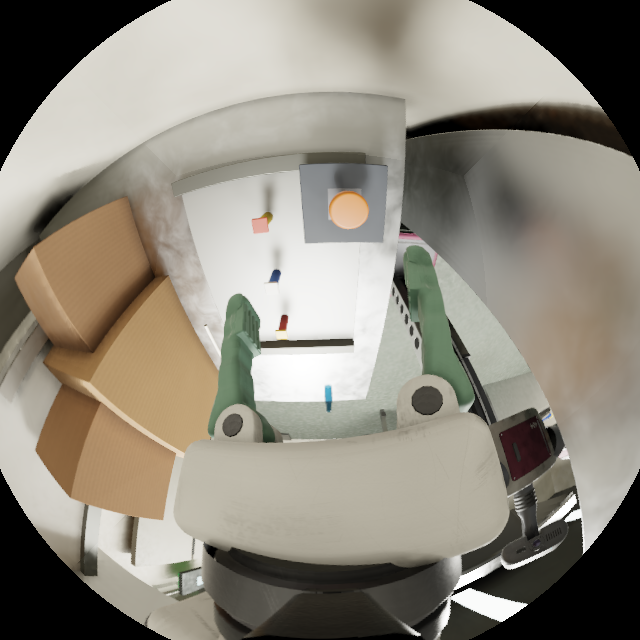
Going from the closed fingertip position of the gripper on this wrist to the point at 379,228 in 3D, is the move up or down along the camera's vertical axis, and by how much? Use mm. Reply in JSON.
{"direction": "up", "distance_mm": 114}

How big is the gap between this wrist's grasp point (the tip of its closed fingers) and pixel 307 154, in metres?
0.262

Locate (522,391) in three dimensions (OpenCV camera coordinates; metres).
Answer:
(3.656, 1.291, 2.437)

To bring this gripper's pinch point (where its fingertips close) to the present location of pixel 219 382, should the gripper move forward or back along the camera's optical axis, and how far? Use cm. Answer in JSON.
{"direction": "back", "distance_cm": 4.8}

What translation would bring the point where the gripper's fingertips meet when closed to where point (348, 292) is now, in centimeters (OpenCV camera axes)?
(5.9, -3.9, 32.6)

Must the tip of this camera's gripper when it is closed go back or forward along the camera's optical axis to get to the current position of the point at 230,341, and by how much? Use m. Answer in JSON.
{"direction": "back", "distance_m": 0.029}

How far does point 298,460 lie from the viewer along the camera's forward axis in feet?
0.131

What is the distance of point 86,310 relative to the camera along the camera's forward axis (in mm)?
216

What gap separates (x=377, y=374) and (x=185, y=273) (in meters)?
2.218

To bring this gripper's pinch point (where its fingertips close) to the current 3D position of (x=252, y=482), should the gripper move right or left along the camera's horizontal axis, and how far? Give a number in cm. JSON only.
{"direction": "left", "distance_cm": 1.9}

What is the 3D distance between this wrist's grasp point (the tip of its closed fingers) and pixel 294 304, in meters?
0.353

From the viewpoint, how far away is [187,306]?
1.603 ft

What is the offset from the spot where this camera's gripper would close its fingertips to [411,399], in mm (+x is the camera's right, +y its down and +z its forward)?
(23, 44, -80)

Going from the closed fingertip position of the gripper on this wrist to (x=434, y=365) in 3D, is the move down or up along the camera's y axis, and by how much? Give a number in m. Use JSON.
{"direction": "down", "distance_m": 0.036}

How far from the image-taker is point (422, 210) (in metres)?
0.403

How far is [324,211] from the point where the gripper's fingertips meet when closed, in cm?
18.9

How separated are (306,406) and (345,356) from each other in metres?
2.450

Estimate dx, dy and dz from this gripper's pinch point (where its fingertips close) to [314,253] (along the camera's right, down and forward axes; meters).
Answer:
(-0.014, -0.108, 0.266)

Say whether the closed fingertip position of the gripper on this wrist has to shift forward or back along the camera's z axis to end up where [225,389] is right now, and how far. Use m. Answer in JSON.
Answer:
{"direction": "back", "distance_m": 0.053}

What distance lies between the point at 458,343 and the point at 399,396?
924 millimetres
